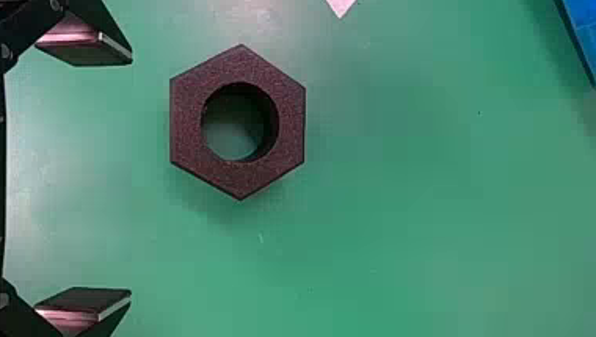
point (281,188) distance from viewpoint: 28.0cm.
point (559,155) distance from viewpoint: 36.8cm.
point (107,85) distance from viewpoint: 23.9cm.
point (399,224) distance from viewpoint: 31.5cm.
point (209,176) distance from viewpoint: 21.0cm.
